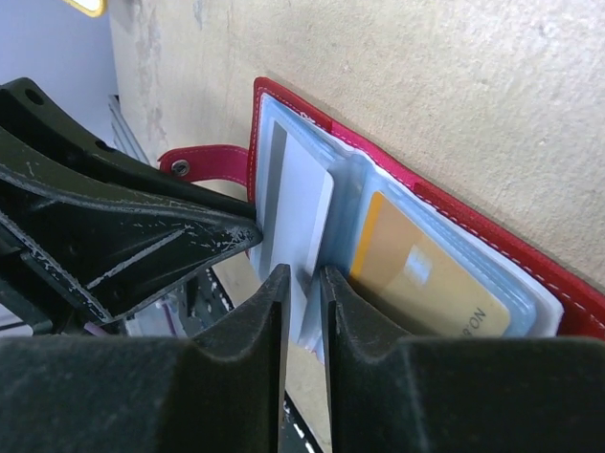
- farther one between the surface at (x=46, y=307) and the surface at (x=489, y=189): the surface at (x=46, y=307)
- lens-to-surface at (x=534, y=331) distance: 77 millimetres
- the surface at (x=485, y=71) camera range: 86 millimetres
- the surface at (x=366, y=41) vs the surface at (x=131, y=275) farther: the surface at (x=131, y=275)
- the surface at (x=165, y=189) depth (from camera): 179 millimetres
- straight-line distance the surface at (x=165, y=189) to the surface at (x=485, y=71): 144 millimetres
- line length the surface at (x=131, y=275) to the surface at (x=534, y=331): 163 millimetres
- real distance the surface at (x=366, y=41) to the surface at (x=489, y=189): 61 millimetres
